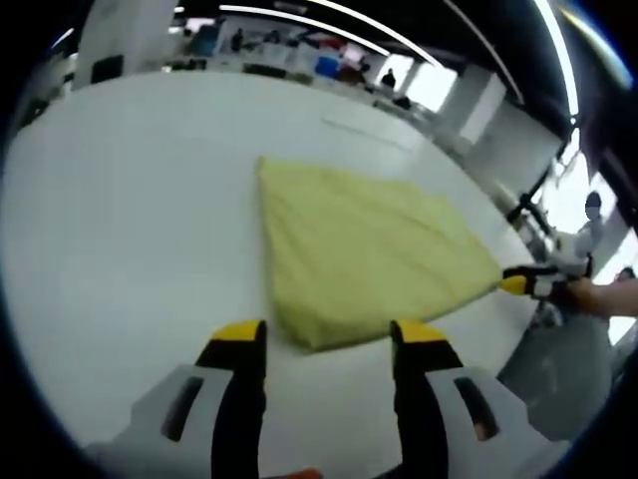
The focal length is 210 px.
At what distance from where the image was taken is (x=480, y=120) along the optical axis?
306.3 centimetres

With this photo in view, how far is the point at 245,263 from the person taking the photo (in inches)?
5.86

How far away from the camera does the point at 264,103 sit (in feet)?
1.437

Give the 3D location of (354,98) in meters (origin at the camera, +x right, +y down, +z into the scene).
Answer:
(0.323, -1.592, 2.124)

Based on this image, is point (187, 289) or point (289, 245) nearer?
point (187, 289)

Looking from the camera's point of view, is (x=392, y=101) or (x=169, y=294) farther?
(x=392, y=101)

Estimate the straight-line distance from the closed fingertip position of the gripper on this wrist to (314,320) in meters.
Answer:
0.013

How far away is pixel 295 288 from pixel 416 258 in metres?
0.143

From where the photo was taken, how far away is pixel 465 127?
10.456 feet

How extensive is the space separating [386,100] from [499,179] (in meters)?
3.406

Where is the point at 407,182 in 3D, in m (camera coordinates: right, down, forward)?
(0.143, -0.091, 0.352)

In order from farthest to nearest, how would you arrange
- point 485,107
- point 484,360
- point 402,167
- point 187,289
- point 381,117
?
point 485,107 → point 381,117 → point 402,167 → point 484,360 → point 187,289

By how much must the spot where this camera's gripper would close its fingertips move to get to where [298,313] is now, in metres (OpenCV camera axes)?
(-0.016, 0.003, 0.009)

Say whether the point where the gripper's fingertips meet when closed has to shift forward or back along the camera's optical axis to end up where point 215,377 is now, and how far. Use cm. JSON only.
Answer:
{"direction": "back", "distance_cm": 6.3}

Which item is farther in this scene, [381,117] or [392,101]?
[392,101]

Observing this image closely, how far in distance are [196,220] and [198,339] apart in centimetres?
10.0

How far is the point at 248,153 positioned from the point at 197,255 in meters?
0.169

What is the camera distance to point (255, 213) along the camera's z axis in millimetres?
187

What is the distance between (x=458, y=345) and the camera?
0.522 ft

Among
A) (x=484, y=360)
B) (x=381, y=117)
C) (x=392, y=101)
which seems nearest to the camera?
(x=484, y=360)

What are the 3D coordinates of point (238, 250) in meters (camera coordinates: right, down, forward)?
(-0.068, 0.013, 0.154)

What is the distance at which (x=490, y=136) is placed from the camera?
140.28 inches

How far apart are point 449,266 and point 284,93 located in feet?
2.258

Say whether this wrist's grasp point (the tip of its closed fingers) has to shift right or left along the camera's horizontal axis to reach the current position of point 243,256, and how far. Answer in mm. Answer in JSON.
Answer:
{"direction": "left", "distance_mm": 61}

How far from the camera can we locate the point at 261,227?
178mm

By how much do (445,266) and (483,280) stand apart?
0.302ft

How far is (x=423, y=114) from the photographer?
2.040 m
